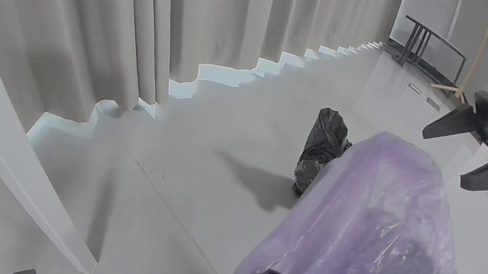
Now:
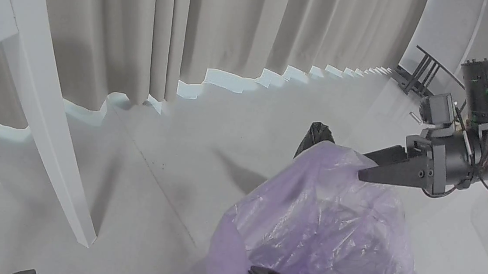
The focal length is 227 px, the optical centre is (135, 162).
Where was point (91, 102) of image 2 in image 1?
[78, 113]
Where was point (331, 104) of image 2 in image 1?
[329, 86]
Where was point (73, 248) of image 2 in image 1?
out of view
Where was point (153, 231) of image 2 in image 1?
[159, 249]
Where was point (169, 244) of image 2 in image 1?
[178, 262]
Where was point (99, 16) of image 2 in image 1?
[76, 22]
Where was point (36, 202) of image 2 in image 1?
[30, 229]
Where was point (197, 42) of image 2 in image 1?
[184, 37]
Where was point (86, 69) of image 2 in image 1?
[69, 79]
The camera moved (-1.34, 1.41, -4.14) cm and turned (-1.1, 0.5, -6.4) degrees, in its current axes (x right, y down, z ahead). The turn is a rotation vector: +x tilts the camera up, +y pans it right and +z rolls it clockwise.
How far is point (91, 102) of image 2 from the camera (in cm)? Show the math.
In image 1: (78, 113)
Lens distortion: small
Corrected for the turn = (78, 113) rotated by (1.1, -0.5, 6.4) degrees = (82, 102)
Parallax in x = 82 - 91 = -9 px, too small to triangulate
Depth by eye ≈ 58.5 cm
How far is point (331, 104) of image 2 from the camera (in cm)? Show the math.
In image 1: (329, 86)
Lens distortion: too large to triangulate
Depth by eye ≈ 77.6 cm
